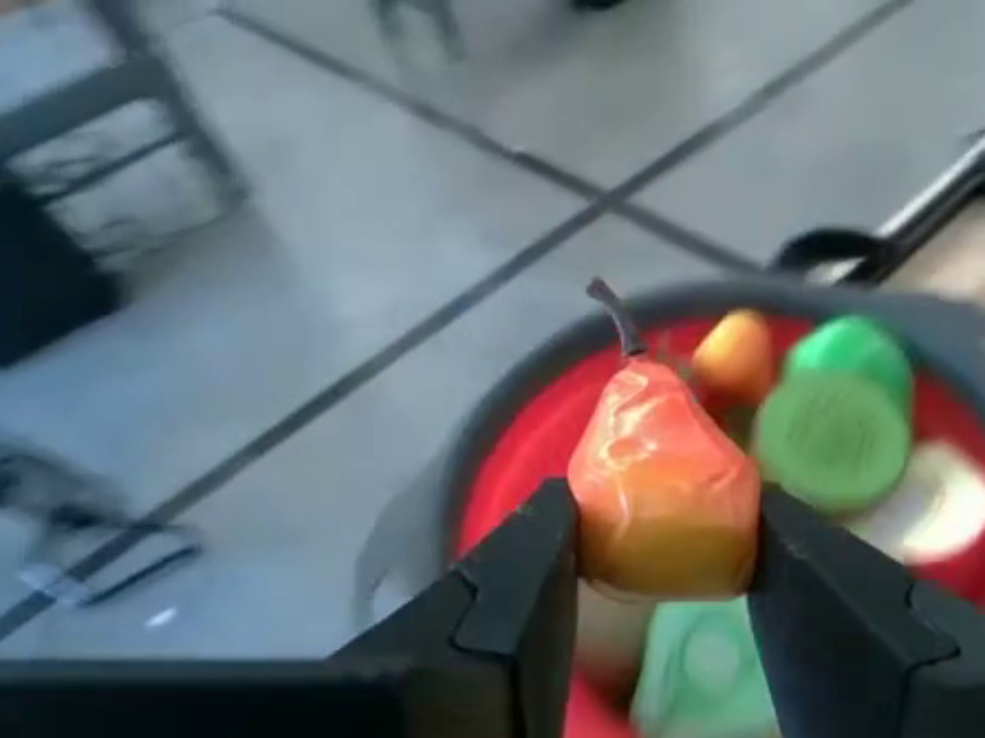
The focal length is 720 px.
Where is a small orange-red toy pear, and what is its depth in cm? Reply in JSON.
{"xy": [666, 483], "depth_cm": 9.2}
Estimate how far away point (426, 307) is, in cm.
208.9
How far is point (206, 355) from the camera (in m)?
2.150
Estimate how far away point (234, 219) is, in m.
2.641
